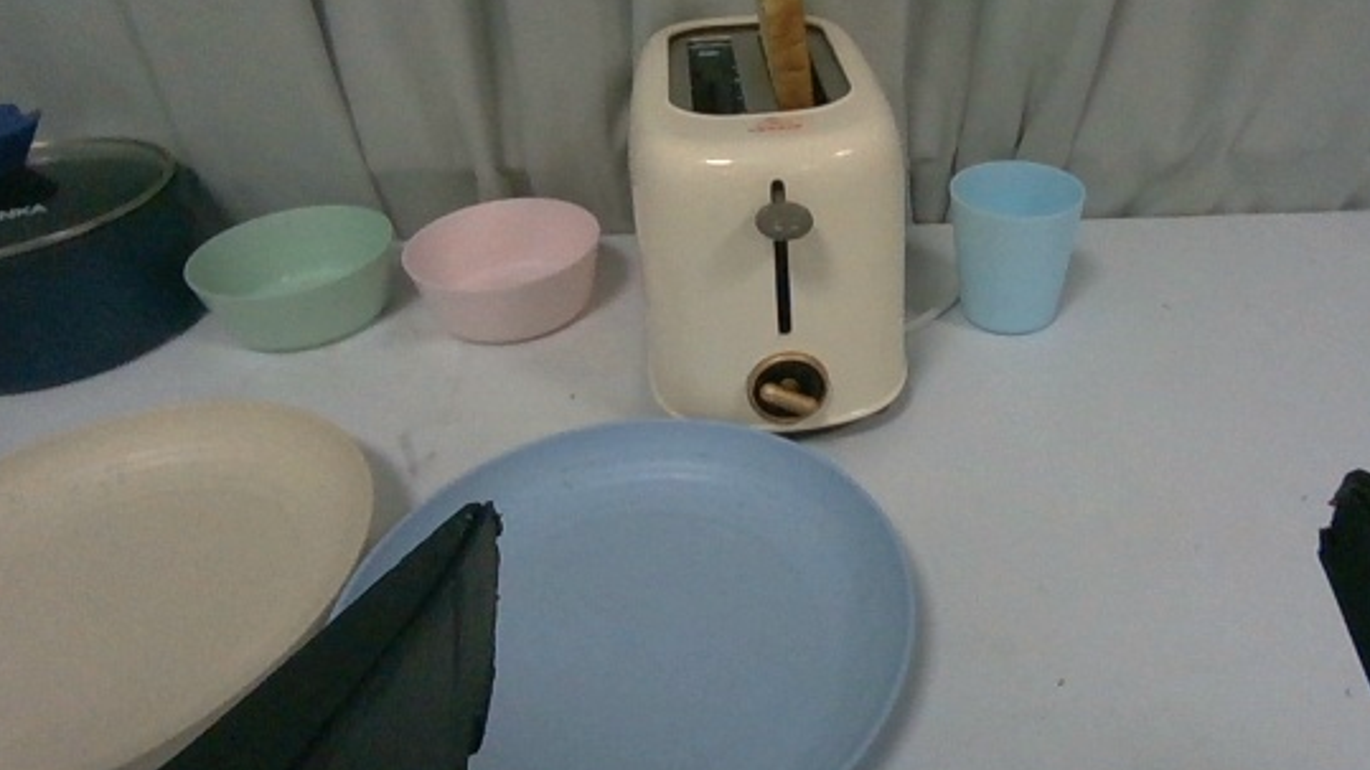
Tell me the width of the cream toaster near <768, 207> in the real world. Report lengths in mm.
124mm or so.
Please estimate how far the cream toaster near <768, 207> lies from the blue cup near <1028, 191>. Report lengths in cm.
Around 23.7cm.
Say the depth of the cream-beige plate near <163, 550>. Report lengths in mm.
Roughly 456mm from the viewpoint.
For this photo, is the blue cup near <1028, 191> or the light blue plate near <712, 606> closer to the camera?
The light blue plate is nearer.
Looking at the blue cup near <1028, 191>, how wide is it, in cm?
Approximately 6.4cm.
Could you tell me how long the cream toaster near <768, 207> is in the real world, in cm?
Roughly 17.9cm at its longest.
